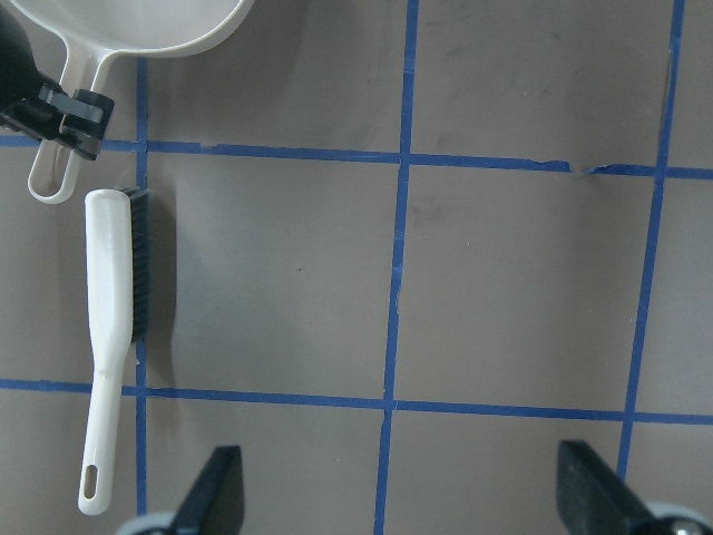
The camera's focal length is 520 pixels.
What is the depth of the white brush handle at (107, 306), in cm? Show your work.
Actual size ≈ 27.3 cm
Edges: (103, 511), (110, 190)
Size in the image = √((110 − 103)² + (511 − 190)²) = 321 px
Distance = focal length × actual size / size in the image = 520 × 27.3 / 321 = 44.2 cm
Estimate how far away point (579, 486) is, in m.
0.131
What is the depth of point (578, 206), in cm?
48.1
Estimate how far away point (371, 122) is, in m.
0.473
